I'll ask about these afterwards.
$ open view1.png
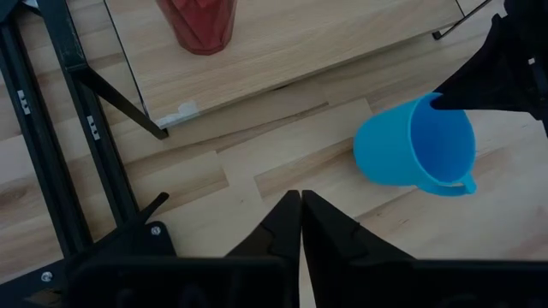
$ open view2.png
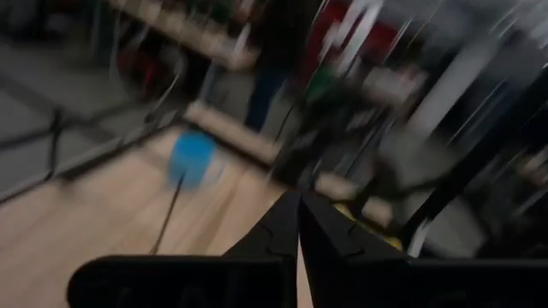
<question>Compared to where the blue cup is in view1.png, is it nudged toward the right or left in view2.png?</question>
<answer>left</answer>
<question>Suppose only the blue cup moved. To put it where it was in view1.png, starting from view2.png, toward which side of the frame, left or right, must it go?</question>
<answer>right</answer>
